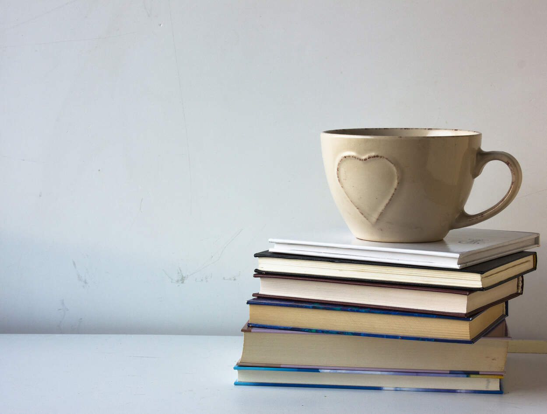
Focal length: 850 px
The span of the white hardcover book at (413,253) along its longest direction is 19.9cm.
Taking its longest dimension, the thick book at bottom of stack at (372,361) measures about 19.9cm.
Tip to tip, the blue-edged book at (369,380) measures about 19.9cm.
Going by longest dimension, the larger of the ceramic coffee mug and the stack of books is the stack of books.
